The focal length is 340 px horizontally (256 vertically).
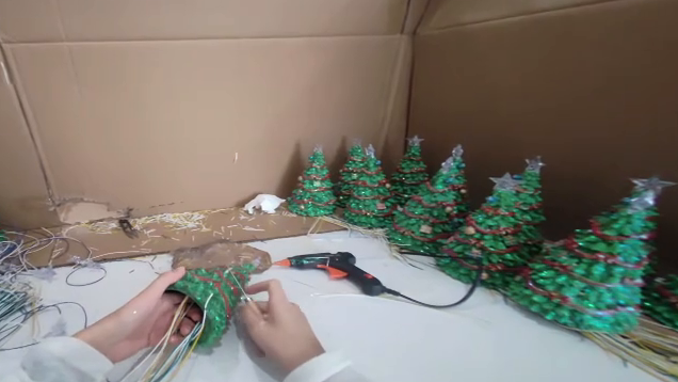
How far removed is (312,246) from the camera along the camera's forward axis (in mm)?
612

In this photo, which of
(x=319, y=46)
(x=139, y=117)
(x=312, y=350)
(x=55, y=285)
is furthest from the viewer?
(x=319, y=46)

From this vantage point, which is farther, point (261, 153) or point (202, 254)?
point (261, 153)

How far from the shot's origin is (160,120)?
0.551 meters

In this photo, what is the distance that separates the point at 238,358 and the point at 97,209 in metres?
0.555

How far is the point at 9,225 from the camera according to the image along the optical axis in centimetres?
47.0

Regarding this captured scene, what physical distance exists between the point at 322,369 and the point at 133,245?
397 millimetres

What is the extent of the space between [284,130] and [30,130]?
1.598ft

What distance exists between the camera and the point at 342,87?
73.2 centimetres

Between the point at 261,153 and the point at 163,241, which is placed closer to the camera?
the point at 163,241

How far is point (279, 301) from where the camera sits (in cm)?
36.5

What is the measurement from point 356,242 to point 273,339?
1.116ft

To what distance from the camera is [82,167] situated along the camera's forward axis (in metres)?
0.507

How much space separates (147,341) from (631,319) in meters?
0.507

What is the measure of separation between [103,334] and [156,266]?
245 mm

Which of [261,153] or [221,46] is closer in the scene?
[221,46]

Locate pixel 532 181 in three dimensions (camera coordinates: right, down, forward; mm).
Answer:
(251, -18, 626)

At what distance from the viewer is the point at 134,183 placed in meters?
0.584

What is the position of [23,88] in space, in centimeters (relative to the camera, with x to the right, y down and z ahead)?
(-48.8, -22.8, 40.0)

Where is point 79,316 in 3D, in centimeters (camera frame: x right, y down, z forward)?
(-30.5, 21.0, 33.0)

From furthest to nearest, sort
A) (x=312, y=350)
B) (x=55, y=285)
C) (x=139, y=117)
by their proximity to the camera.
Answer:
(x=139, y=117)
(x=55, y=285)
(x=312, y=350)

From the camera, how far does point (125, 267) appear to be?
453 millimetres

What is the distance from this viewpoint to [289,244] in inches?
23.90
